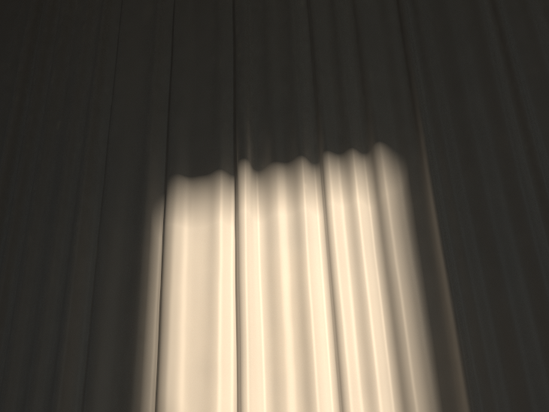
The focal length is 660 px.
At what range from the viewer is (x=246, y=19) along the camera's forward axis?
594cm

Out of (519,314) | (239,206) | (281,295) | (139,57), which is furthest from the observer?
(139,57)

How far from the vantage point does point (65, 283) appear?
5.00 m

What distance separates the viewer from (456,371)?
156 inches

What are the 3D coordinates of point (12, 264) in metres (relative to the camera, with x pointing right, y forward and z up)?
(-2.09, 5.20, -0.46)

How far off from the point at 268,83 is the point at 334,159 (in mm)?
970

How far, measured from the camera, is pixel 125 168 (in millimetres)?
5448

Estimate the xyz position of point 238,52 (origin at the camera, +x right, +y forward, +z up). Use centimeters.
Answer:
(-31, 577, 128)

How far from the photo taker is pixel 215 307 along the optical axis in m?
4.57

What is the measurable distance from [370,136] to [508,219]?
1.19 meters

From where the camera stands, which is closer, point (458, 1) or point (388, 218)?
point (388, 218)

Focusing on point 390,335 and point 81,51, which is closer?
point 390,335

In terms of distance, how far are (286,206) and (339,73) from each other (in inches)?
48.9

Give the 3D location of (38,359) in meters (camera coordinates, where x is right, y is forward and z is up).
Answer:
(-1.71, 4.65, -1.11)

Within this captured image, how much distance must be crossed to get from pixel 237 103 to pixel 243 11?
1.00 metres

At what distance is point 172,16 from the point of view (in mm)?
6335

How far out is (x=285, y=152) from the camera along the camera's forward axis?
5.18m

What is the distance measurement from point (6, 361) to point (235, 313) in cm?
174

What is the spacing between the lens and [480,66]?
17.0 ft

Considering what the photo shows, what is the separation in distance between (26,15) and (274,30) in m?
2.67

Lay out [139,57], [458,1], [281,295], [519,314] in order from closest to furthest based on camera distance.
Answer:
1. [519,314]
2. [281,295]
3. [458,1]
4. [139,57]

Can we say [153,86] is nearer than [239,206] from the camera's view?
No

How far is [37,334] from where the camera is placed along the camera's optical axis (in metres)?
4.77
